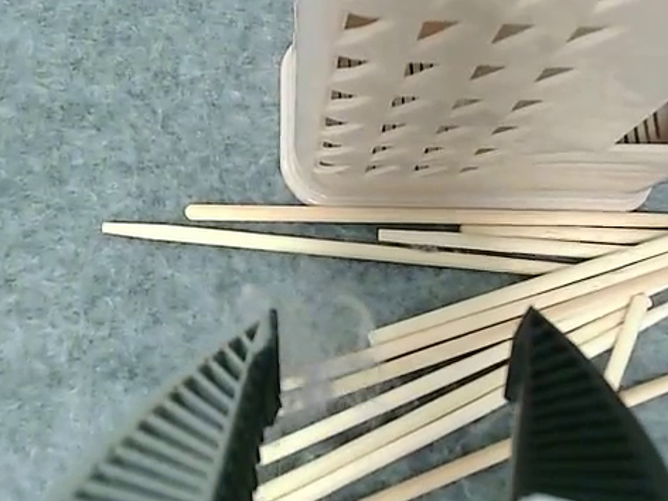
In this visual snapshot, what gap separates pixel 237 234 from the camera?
211 millimetres

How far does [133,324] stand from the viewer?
20.6 centimetres

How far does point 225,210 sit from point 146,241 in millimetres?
28

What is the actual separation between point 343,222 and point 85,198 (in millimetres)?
86

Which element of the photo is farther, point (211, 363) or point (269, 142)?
point (269, 142)

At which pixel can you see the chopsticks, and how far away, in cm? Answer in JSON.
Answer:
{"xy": [439, 214], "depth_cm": 21.3}

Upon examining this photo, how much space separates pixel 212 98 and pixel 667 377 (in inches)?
6.91

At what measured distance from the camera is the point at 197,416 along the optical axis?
0.330 feet

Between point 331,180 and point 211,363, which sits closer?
point 211,363

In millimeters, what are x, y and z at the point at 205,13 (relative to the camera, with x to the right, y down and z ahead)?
(-46, -84, 230)

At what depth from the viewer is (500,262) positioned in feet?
0.682

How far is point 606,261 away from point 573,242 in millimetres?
12

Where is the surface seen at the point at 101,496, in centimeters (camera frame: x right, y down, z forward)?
(-3.1, 3.2, 8.5)

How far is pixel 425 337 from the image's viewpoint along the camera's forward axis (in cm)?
19.9

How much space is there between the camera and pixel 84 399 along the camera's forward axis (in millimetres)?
201

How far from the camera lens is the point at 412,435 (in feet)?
0.630

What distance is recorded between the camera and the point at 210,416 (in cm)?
10.1
